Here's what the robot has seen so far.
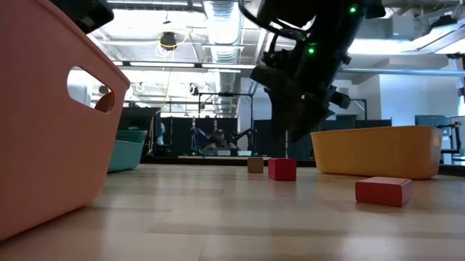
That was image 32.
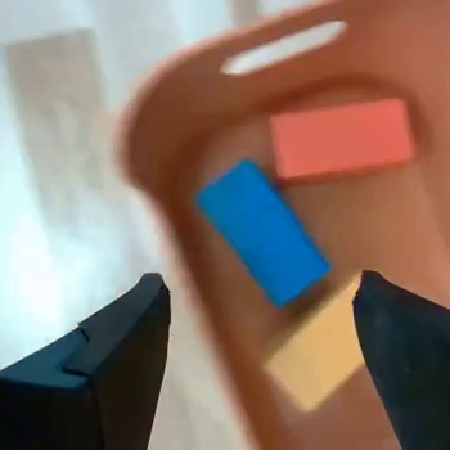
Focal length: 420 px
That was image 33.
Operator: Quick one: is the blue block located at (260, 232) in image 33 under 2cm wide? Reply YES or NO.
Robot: NO
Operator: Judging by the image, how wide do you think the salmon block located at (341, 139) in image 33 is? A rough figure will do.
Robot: 3cm
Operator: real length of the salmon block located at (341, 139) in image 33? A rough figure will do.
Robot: 6cm
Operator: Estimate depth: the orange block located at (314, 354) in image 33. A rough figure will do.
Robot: 18cm
